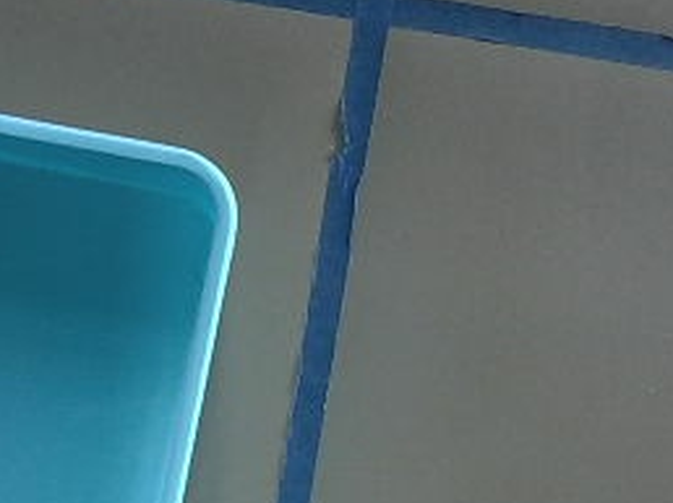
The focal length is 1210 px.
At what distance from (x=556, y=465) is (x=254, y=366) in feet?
0.316

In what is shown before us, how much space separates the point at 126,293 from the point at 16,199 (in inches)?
1.68

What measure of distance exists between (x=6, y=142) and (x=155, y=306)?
0.216 feet

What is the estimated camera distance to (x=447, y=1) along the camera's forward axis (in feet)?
1.182

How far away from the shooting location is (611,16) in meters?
0.361

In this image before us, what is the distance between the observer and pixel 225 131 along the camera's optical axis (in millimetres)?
360

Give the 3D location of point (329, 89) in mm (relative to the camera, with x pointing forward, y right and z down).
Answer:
(361, -2, -48)

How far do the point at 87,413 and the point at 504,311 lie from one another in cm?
12.9

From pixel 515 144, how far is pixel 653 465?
4.17 inches

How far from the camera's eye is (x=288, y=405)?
1.192ft

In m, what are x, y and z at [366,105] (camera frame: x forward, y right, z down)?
(0.361, 0.009, -0.044)

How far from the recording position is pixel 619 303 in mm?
364

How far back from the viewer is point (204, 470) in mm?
363

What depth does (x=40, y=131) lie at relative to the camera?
35.9cm

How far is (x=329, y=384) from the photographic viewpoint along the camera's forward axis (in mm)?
363

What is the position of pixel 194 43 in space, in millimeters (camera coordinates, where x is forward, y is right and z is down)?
(360, -42, -62)

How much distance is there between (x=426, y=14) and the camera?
14.19 inches

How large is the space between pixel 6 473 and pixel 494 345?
15.2 cm
